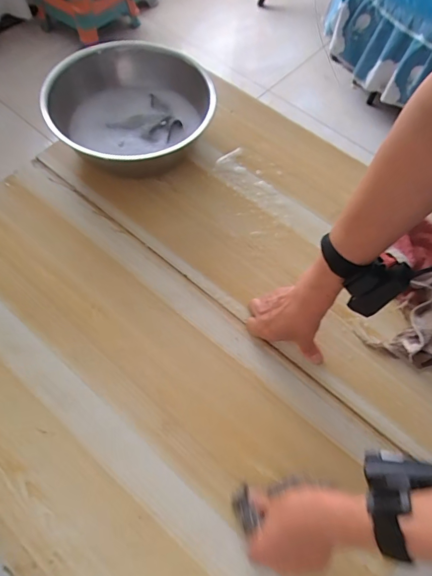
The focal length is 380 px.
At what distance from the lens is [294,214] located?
25.46 inches

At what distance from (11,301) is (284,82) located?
4.925 ft

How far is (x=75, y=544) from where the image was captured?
435mm

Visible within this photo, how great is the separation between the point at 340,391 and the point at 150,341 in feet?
0.889

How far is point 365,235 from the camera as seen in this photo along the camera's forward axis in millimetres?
363

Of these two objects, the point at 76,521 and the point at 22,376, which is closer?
the point at 76,521

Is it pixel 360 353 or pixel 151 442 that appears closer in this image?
pixel 151 442

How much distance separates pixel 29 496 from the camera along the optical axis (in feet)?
1.487

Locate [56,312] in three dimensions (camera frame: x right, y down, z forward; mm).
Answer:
(-230, 36, 553)

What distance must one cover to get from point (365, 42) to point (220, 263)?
1.217 m

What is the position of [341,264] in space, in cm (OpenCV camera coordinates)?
(13.2, -2.4, 40.0)

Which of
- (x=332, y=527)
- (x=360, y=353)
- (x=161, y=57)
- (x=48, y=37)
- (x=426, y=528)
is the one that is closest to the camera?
(x=426, y=528)

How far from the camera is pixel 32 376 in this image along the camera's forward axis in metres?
0.508

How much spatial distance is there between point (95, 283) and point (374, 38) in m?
1.336

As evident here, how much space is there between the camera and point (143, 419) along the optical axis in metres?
0.497

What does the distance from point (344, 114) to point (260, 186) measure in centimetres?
112.9

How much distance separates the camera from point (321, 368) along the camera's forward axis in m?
0.535

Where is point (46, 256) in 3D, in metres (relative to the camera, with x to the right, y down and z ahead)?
(-0.263, -0.049, 0.593)

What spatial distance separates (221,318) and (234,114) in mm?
421

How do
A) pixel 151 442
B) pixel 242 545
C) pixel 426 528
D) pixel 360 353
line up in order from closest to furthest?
pixel 426 528, pixel 242 545, pixel 151 442, pixel 360 353

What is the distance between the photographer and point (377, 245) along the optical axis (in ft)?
1.211

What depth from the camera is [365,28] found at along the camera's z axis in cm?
131.8

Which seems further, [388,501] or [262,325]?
[262,325]
